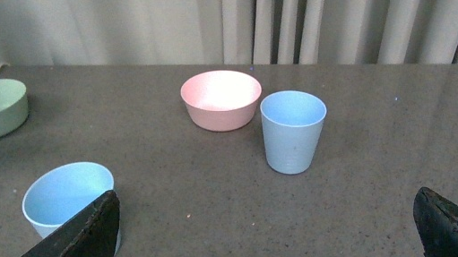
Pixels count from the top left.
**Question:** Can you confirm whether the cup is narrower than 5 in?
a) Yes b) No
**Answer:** a

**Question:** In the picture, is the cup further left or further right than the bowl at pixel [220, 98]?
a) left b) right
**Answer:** b

